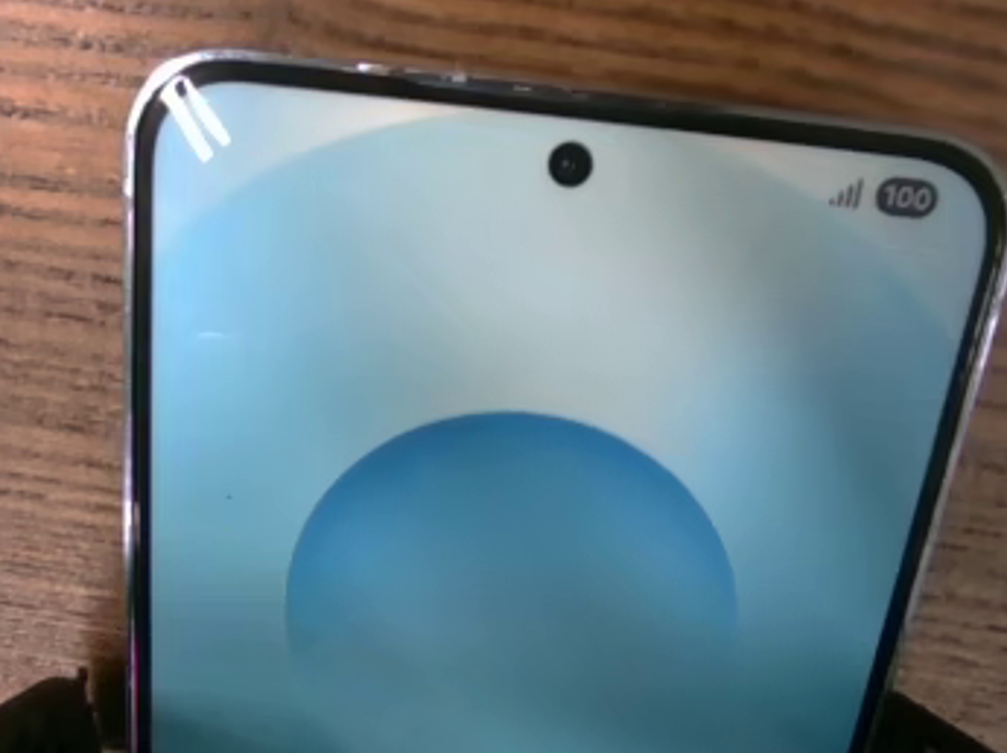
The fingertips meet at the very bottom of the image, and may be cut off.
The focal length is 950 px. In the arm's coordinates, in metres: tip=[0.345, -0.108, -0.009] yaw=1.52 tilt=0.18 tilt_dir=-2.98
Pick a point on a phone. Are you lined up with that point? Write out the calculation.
Phone: pixel (558, 334)
Spot straight below the gripper: (470, 735)
Offset right in the picture: about 0.007 m
Offset up in the picture: about 0.041 m
Picture right, in the arm's axes = (cos(yaw), sin(yaw)) = (cos(1.52), sin(1.52)) = (0.051, 0.999)
Picture up, in the arm's axes = (-sin(yaw), cos(yaw)) = (-0.999, 0.051)
Move = offset right * picture right + offset up * picture up = 0.007 * (0.051, 0.999) + 0.041 * (-0.999, 0.051) = (-0.041, 0.009) m
Target = tip + move = (0.345, -0.108) + (-0.041, 0.009) = (0.304, -0.099) m
Length of the move = sqrt((-0.041)^2 + 0.009^2) = 0.042 m
Lined up (within 0.02 m)? 0.042 >= 0.02, so no
